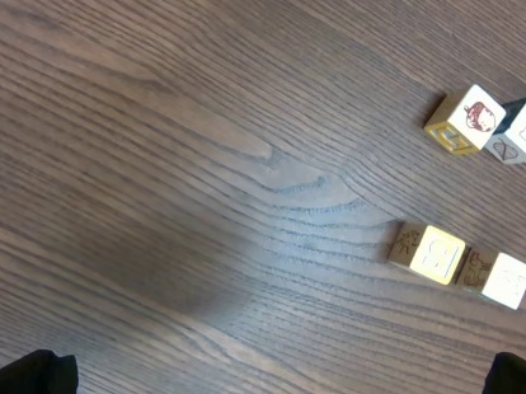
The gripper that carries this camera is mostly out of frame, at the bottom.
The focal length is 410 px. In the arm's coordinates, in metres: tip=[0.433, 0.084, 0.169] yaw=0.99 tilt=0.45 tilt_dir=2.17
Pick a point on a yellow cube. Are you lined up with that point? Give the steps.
Yellow cube: at (428, 249)
Going straight down, the gripper lands at: (213, 269)
Gap right in the picture ≈ 0.132 m
Gap up in the picture ≈ 0.015 m
Picture right, in the arm's axes = (cos(yaw), sin(yaw)) = (cos(0.99), sin(0.99)) = (0.549, 0.836)
Picture up, in the arm's axes = (-sin(yaw), cos(yaw)) = (-0.836, 0.549)
Move = gap right × picture right + gap up × picture up = 0.132 × (0.549, 0.836) + 0.015 × (-0.836, 0.549) = (0.060, 0.119) m
Goal = tip + move = (0.433, 0.084) + (0.060, 0.119) = (0.493, 0.203) m
Distance to move = √(0.060² + 0.119²) = 0.133 m
Lined up (within 0.02 m)? 0.133 ≥ 0.02, so no
